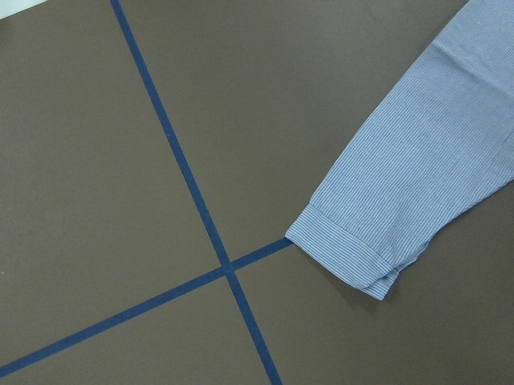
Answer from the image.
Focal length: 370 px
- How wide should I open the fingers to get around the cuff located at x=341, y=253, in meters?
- 0.043 meters
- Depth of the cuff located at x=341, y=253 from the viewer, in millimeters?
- 379 millimeters
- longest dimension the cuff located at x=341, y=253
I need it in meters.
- 0.113 meters
